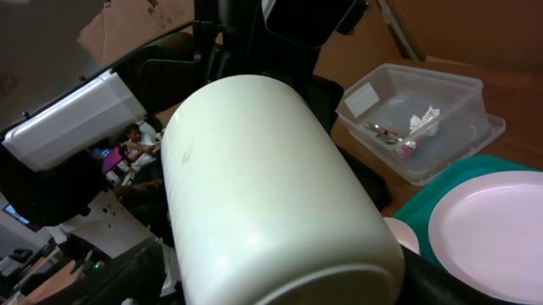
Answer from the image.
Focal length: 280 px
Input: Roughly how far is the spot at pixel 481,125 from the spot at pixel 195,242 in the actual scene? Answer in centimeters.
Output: 56.3 cm
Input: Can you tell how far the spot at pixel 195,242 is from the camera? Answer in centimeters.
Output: 6.8 cm
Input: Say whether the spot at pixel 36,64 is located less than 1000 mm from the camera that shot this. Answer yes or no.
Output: No
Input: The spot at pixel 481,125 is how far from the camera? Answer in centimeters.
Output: 47.3 cm
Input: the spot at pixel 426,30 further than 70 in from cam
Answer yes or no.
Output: No
